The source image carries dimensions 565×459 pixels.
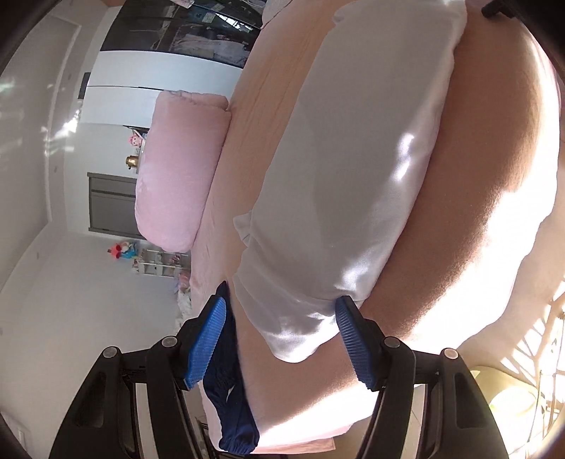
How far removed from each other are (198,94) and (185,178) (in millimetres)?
447

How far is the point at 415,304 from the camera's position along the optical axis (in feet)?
0.329

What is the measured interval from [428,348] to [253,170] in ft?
1.305

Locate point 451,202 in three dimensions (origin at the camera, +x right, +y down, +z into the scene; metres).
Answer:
(0.088, -0.020, 0.084)

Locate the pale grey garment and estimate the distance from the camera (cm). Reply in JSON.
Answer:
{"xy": [346, 183], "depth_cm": 11.2}

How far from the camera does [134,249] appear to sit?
249.8 centimetres

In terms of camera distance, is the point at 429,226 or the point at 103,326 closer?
the point at 429,226

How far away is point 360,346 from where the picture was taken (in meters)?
0.077

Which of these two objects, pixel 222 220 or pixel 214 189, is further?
pixel 214 189

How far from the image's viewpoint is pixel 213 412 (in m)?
0.442

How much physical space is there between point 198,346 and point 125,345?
223.7 cm

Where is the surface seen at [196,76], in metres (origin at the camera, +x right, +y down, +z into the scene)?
(-0.776, -1.551, 1.494)

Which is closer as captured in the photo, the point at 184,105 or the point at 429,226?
the point at 429,226

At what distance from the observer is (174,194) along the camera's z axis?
0.908 m

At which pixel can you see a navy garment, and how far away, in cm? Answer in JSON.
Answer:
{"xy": [230, 395], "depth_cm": 26.2}

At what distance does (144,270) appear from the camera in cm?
236.4

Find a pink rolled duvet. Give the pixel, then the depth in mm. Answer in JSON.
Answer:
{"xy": [180, 169], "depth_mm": 860}

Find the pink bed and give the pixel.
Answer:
(494, 183)

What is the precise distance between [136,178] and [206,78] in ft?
5.060

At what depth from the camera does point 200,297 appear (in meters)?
0.763

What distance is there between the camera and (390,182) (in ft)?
0.321
